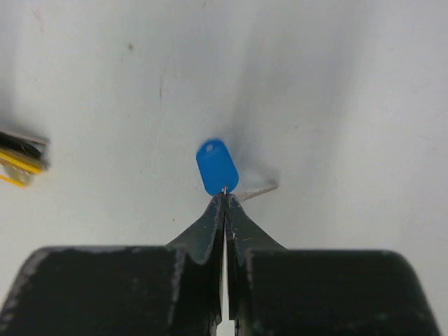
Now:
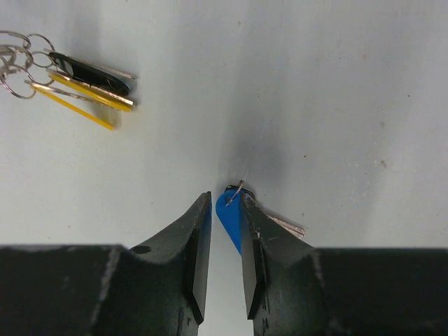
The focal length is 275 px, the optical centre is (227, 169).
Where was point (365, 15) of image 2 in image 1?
[223, 125]
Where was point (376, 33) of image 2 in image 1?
[230, 139]
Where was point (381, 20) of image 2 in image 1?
[233, 131]
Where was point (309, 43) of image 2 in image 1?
[184, 139]
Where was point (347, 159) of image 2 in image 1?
hidden
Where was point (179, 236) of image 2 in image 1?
on the gripper
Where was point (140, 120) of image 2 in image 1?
[50, 178]
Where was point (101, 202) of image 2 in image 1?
[12, 243]
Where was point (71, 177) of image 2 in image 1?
out of view
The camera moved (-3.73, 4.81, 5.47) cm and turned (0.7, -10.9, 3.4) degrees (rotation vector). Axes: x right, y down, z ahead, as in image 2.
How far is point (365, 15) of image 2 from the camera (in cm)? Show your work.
Same point in image 1: (223, 125)
Lens distortion: small
Without the rotation = (223, 125) rotated by (-0.7, 10.9, -3.4) degrees = (273, 127)
Shift in y = 127 - 15 = 112 px
Pixels from centre = 127 - 169 = -42 px
Depth = (focal length * move down - pixels from centre * move ahead) / shift = (275 * 4.81 - (-42) * 5.47) / 112 = (1322.75 - (-229.74)) / 112 = 1552.49 / 112 = 13.9 cm
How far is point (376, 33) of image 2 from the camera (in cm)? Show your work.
Same point in image 1: (230, 139)
Lens distortion: small
Without the rotation = (230, 139) rotated by (-0.7, 10.9, -3.4) degrees = (281, 140)
Shift in y = 140 - 33 = 107 px
Pixels from centre = 140 - 169 = -29 px
Depth = (focal length * move down - pixels from centre * move ahead) / shift = (275 * 4.81 - (-29) * 5.47) / 107 = (1322.75 - (-158.63)) / 107 = 1481.38 / 107 = 13.8 cm
